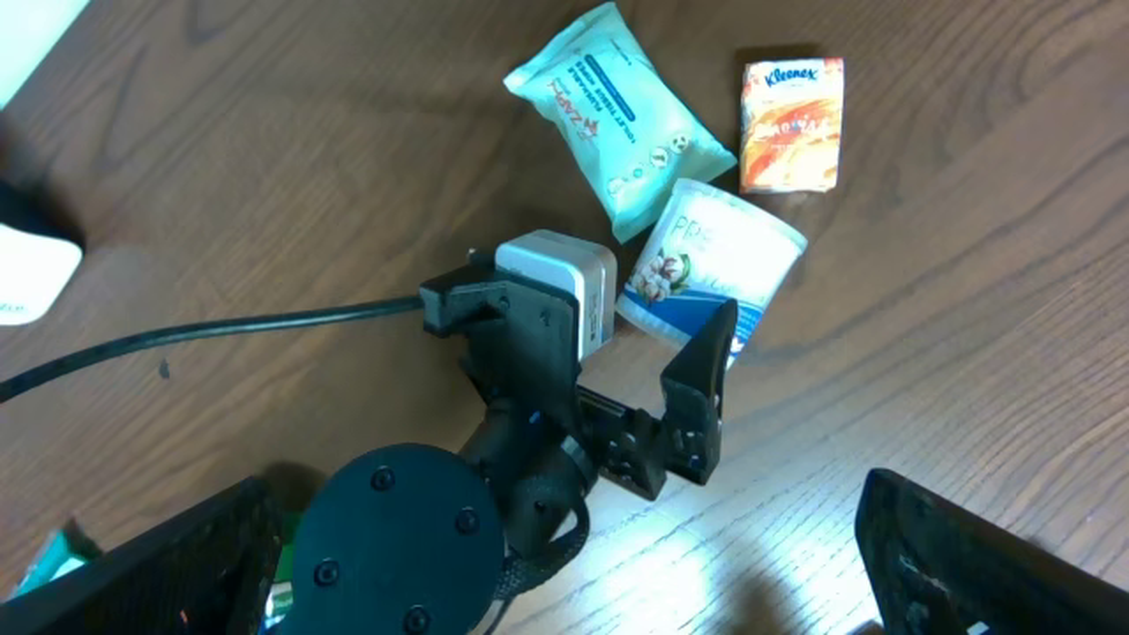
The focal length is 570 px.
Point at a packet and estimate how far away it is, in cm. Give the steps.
Location: (641, 143)
Edge pixels: (573, 152), (664, 85)
Apparent span = sqrt((664 - 573)^2 + (152 - 85)^2) = 113 px
Physical span ≈ 6.7 cm
Depth = focal length * physical span / apparent span = 570 * 6.7 / 113 = 33.8 cm
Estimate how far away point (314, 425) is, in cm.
42.8
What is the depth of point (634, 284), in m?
0.313
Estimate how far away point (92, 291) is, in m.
0.465
